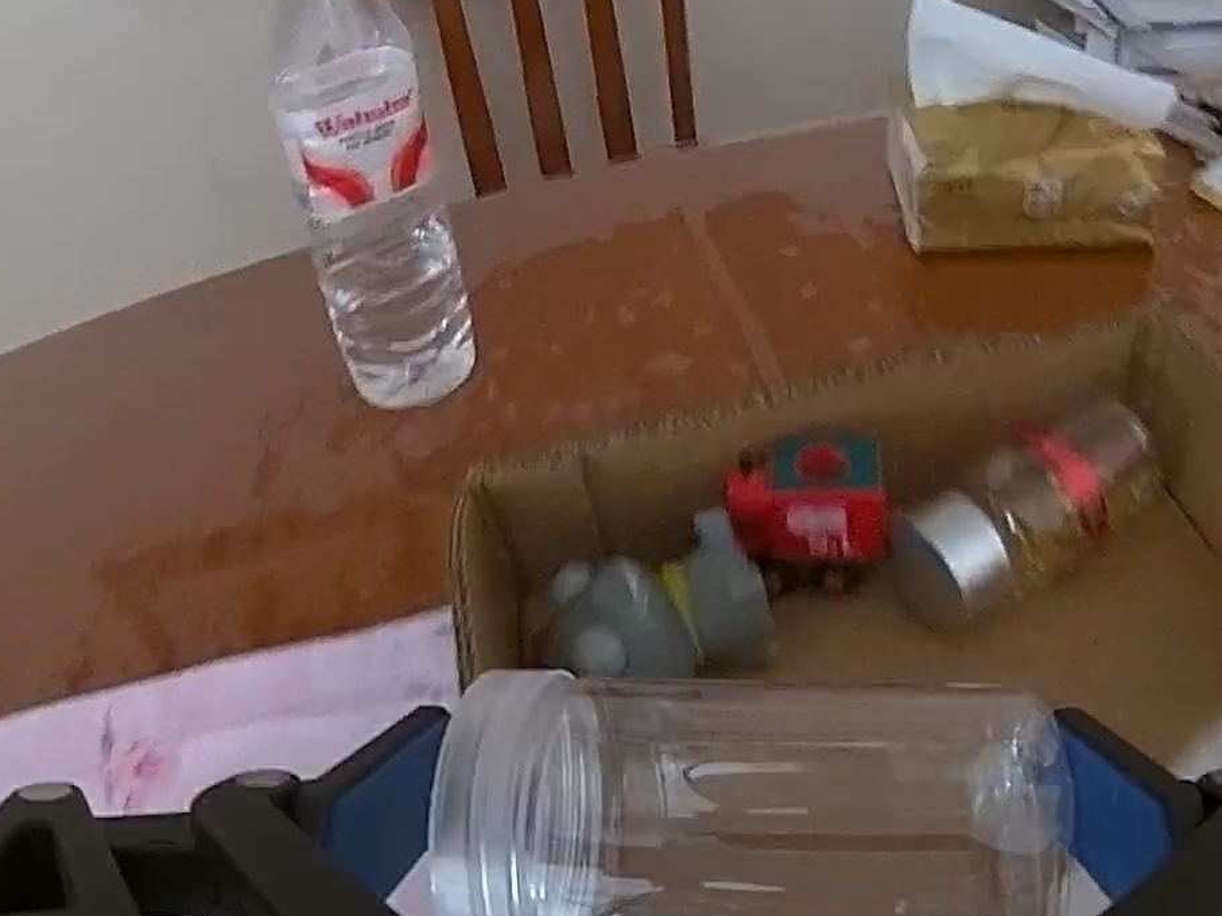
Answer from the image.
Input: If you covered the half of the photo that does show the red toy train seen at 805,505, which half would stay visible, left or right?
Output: left
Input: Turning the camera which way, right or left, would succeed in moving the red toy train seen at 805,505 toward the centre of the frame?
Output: right
